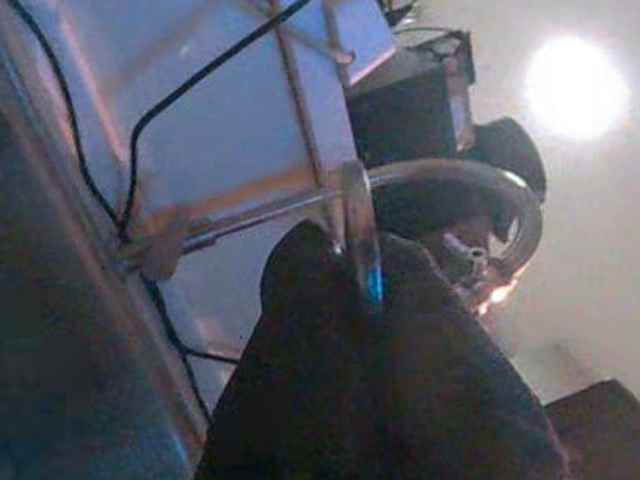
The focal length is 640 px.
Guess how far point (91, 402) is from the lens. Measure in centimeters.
51.3cm

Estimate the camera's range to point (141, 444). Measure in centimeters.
53.5cm

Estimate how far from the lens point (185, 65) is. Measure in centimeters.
48.2cm

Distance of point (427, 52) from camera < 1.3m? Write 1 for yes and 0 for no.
1

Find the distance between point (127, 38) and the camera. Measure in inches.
18.2in

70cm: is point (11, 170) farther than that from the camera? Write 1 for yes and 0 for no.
0

